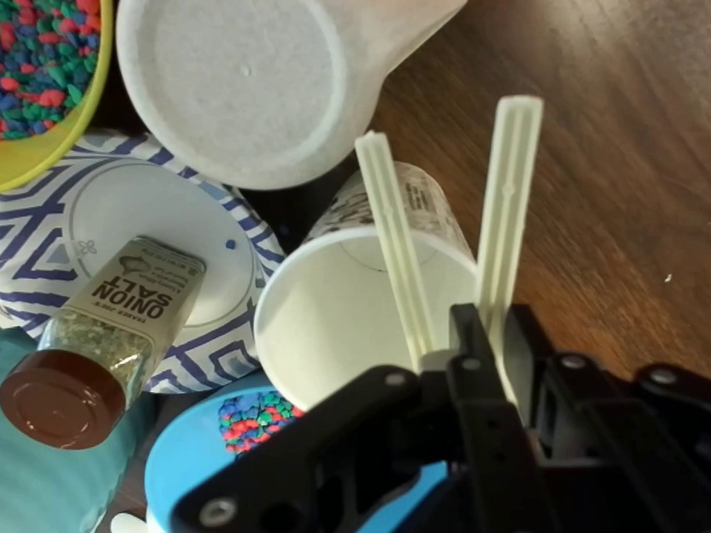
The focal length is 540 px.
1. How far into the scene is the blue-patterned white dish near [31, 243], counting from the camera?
Roughly 11.0 inches
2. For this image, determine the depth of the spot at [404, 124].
Roughly 10.4 inches
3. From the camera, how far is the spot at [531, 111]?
Roughly 5.2 inches
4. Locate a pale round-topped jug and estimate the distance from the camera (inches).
[244, 82], 6.3 inches
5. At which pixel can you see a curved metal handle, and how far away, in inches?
Not found
